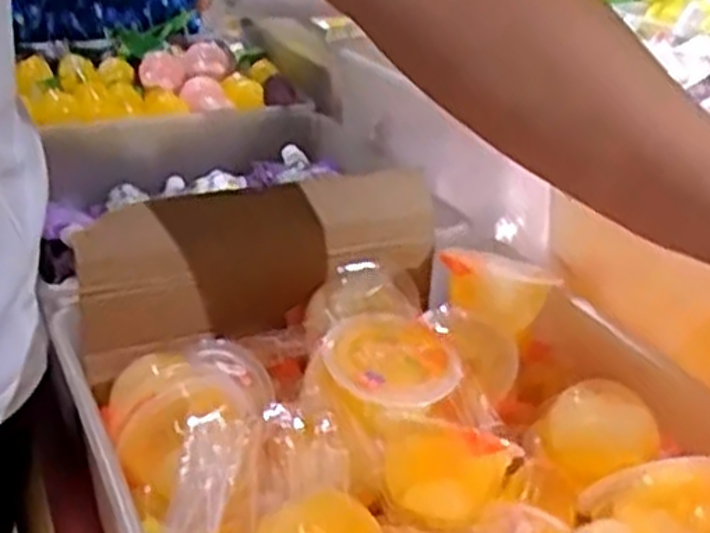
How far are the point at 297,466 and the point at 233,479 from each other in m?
0.060

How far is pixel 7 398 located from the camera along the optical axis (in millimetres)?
517

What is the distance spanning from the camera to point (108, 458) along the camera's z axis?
0.424 m

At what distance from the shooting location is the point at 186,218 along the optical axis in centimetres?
57.9

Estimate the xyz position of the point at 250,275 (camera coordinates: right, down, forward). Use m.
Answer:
(-0.067, 0.006, 0.618)

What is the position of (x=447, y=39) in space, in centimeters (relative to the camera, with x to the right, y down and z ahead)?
(3.9, -9.7, 42.5)

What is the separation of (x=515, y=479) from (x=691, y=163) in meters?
0.168

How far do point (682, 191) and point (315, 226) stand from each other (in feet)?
0.805

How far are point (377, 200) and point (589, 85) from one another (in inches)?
7.68

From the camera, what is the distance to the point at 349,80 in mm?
841

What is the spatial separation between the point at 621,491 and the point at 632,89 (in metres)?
0.176

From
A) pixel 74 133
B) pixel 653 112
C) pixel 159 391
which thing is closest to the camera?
pixel 653 112

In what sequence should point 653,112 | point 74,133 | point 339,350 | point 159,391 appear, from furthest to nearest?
point 74,133 → point 339,350 → point 159,391 → point 653,112

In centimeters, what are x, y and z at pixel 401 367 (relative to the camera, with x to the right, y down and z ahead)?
(2.3, 5.1, 49.7)

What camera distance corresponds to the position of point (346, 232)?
0.590 meters

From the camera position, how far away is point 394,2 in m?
0.425

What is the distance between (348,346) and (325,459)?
0.211ft

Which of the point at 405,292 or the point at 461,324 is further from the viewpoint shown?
the point at 405,292

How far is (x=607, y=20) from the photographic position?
0.419 metres

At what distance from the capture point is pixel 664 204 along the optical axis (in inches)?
16.53

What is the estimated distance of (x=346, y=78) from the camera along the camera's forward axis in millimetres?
844

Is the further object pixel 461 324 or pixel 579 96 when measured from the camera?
pixel 461 324

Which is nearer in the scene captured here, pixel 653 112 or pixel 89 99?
pixel 653 112
